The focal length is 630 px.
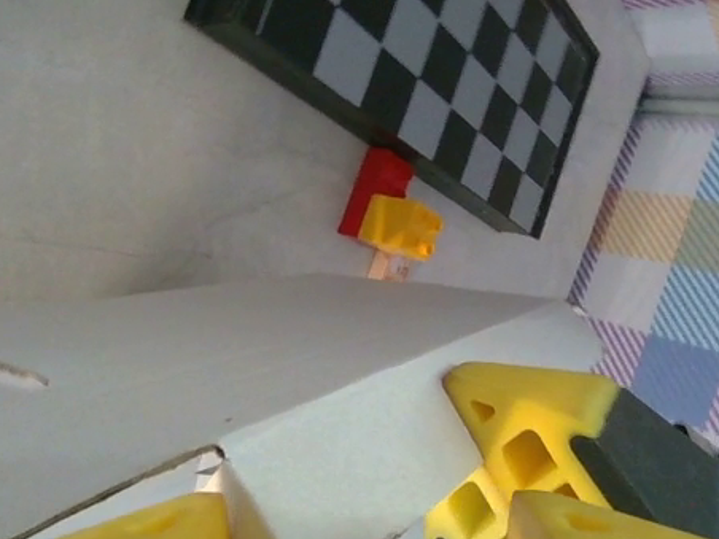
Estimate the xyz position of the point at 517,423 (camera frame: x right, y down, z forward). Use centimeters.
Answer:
(3.4, 3.3, 13.1)

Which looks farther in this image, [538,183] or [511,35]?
[538,183]

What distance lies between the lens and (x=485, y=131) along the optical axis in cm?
46.4

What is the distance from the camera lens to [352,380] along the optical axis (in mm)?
131

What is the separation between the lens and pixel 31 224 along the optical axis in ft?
0.94

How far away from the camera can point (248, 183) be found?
1.216 feet

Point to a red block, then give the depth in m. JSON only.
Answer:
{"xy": [373, 188], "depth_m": 0.424}

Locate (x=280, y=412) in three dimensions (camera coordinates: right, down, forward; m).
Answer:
(-0.015, 0.026, 0.115)

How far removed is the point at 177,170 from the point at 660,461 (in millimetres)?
279

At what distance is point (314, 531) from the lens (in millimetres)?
100

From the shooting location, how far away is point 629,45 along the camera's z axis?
703 mm

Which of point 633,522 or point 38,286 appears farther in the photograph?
point 38,286

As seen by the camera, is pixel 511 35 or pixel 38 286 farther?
pixel 511 35

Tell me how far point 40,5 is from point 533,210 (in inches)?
15.75

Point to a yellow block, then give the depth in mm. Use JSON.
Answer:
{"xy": [401, 228], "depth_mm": 398}

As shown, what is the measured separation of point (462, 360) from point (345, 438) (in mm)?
51

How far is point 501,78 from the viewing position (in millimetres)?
465

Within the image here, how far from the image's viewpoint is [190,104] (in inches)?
13.13

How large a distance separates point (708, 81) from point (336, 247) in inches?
22.77
